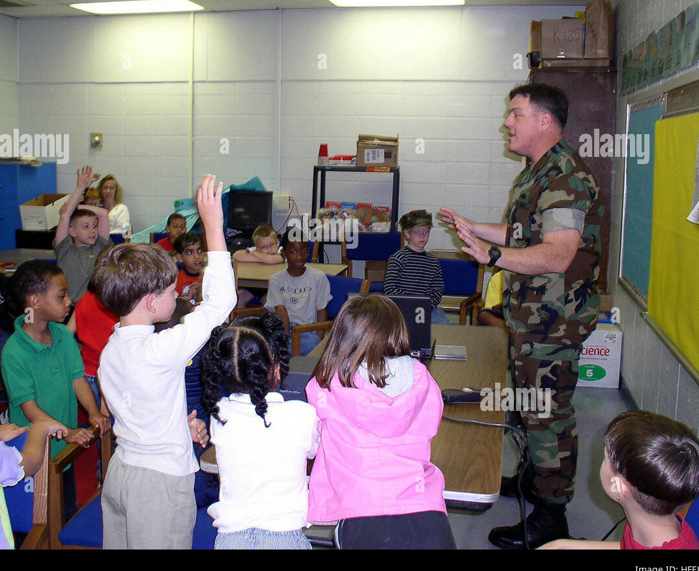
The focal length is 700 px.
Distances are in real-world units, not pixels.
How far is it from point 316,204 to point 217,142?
1.47m

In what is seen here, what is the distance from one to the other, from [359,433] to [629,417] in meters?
0.62

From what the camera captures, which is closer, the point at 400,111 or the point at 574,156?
the point at 574,156

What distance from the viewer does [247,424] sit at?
1.68 m

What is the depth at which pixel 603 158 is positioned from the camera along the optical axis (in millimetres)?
5447

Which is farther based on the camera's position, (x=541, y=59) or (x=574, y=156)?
(x=541, y=59)

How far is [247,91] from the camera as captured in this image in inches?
299

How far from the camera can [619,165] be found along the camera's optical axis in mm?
5133

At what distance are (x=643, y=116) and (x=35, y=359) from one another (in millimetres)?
3522

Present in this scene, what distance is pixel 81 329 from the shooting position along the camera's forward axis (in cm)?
302

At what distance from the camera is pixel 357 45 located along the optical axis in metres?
7.26

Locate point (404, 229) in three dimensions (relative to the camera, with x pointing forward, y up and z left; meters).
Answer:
(4.43, 0.36, -0.35)

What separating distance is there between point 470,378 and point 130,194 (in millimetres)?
6407

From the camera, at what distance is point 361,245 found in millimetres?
6680

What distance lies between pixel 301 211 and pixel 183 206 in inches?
50.8

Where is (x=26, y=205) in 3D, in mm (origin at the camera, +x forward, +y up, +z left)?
(7494, 877, 3542)

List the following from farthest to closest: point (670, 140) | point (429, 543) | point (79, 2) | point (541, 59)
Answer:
point (79, 2) > point (541, 59) > point (670, 140) > point (429, 543)

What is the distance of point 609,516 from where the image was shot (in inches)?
124

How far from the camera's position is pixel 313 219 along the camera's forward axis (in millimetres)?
7171

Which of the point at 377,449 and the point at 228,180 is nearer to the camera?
the point at 377,449

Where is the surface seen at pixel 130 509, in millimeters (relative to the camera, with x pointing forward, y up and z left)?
(1772, -569, 556)

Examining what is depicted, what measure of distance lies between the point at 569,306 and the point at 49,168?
23.4 ft

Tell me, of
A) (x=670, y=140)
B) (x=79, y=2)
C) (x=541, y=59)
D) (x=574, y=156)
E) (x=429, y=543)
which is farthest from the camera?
(x=79, y=2)
